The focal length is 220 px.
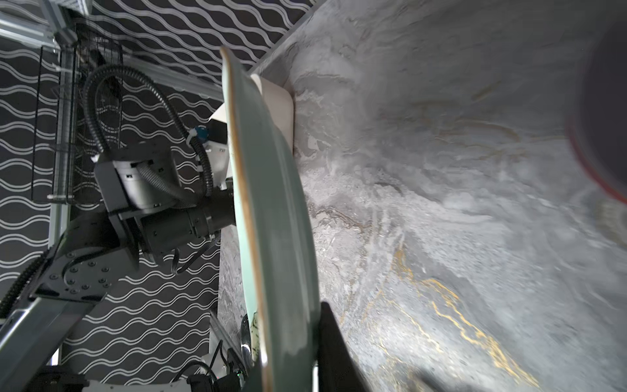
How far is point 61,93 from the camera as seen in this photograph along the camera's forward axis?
533 millimetres

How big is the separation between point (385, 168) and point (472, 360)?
0.616 ft

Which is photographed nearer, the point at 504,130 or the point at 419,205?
the point at 504,130

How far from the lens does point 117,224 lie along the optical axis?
10.05 inches

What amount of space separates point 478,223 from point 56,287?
432 millimetres

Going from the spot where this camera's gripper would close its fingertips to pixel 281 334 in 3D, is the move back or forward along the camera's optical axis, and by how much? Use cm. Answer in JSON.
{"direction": "back", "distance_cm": 3.5}

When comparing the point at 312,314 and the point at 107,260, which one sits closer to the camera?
the point at 312,314

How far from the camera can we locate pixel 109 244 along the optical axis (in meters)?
0.252

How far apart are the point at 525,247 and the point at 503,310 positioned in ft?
0.170

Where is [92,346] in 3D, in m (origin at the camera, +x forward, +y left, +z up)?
(0.593, 0.569, -0.397)

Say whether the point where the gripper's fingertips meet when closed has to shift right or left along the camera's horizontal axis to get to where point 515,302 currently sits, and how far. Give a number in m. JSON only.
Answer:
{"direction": "right", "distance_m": 0.169}

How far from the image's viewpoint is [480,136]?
19.5cm

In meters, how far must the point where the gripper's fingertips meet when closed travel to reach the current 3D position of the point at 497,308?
0.188

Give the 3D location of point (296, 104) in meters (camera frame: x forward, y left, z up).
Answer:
(0.424, 0.012, 0.155)

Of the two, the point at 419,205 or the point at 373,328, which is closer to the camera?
the point at 419,205

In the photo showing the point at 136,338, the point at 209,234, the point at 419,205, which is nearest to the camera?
the point at 419,205

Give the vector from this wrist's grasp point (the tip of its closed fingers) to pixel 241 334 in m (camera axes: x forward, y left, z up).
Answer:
(0.468, 0.156, -0.296)

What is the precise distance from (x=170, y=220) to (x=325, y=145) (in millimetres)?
243

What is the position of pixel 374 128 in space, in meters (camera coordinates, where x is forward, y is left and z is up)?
(0.283, -0.092, 0.074)

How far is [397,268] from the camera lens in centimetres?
25.1

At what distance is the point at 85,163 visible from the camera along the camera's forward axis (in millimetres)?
580

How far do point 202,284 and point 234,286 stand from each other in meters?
0.216

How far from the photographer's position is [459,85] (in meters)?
0.210

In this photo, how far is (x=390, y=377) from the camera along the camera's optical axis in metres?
0.251

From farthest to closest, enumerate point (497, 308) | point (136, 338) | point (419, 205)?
1. point (136, 338)
2. point (419, 205)
3. point (497, 308)

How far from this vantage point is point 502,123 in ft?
0.603

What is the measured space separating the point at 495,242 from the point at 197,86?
0.846 m
